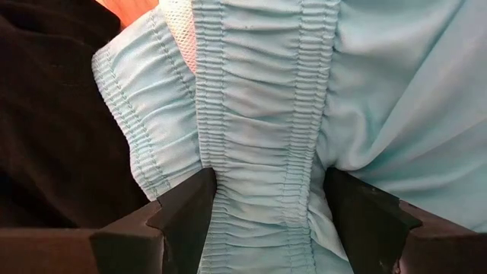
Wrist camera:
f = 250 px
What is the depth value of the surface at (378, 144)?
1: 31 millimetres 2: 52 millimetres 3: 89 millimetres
3
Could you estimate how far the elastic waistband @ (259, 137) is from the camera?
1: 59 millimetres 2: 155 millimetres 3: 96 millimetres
3
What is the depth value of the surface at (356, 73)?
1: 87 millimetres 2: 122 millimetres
1
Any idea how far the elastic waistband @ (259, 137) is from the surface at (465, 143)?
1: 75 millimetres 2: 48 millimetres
1
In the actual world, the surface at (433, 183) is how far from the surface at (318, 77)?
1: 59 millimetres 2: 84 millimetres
1
